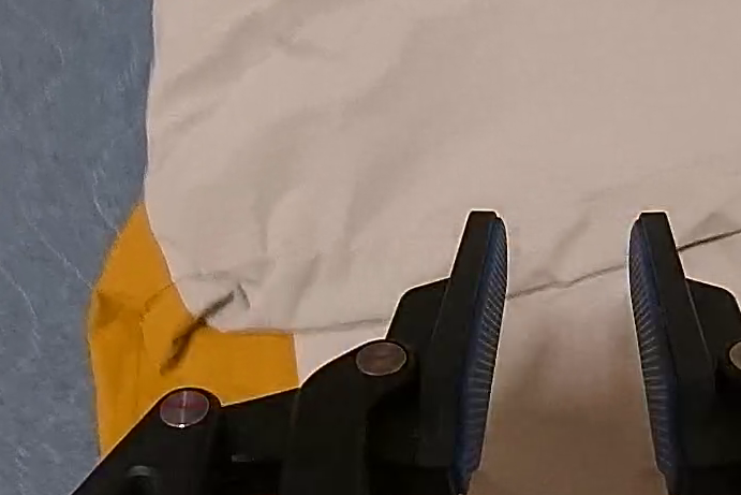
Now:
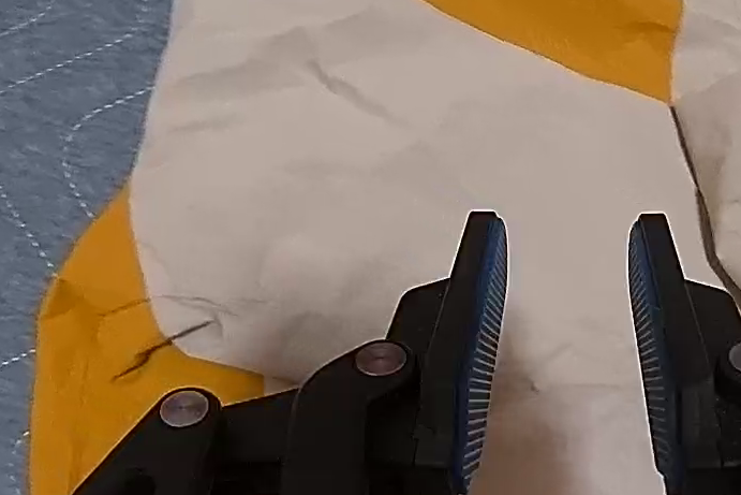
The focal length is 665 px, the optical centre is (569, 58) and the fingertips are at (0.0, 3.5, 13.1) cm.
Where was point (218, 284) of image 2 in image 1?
[231, 254]
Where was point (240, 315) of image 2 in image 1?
[257, 278]
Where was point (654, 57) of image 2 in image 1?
out of view
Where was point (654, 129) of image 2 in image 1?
out of view
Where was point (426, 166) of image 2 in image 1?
[400, 93]
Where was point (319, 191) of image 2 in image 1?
[304, 145]
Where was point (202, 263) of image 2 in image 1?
[213, 239]
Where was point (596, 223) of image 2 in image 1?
[592, 93]
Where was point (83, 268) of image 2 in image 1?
[117, 278]
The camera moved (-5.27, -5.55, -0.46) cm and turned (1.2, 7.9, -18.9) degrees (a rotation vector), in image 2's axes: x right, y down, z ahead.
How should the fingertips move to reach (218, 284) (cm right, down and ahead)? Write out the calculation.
Match in image 1: (231, 254)
Lens distortion: large, but it mostly cancels out here
Without the rotation = (231, 254) rotated by (-1.2, -7.9, 18.9) degrees = (51, 140)
Parallax in x = 51 − 218 = -167 px
Pixels from centre = 51 − 569 = -518 px
Depth = (focal length × move right − pixels from centre × move ahead) ÷ parallax = (665 × (-5.27) − (-518) × (-0.46)) ÷ (-167) = (-3504.55 − 238.28) ÷ (-167) = -3742.83 ÷ (-167) = 22.4 cm
Right of the camera ≈ -13.8 cm
Down from the camera ≈ 8.9 cm
Offset = (right, down, depth) − fingertips = (-13.8, 8.9, 22.4) − (0.0, 3.5, 13.1) = (-13.8, 5.4, 9.3) cm
Between the fingers? no
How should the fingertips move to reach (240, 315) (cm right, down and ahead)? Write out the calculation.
Match in image 1: (257, 278)
Lens distortion: large, but it mostly cancels out here
Without the rotation = (257, 278) rotated by (-1.2, -7.9, 18.9) degrees = (71, 173)
Parallax in x = 71 − 240 = -169 px
Pixels from centre = 71 − 569 = -498 px
Depth = (focal length × move right − pixels from centre × move ahead) ÷ parallax = (665 × (-5.27) − (-498) × (-0.46)) ÷ (-169) = (-3504.55 − 229.08) ÷ (-169) = -3733.63 ÷ (-169) = 22.1 cm
Right of the camera ≈ -12.7 cm
Down from the camera ≈ 9.9 cm
Offset = (right, down, depth) − fingertips = (-12.7, 9.9, 22.1) − (0.0, 3.5, 13.1) = (-12.7, 6.4, 9.0) cm
Between the fingers? no
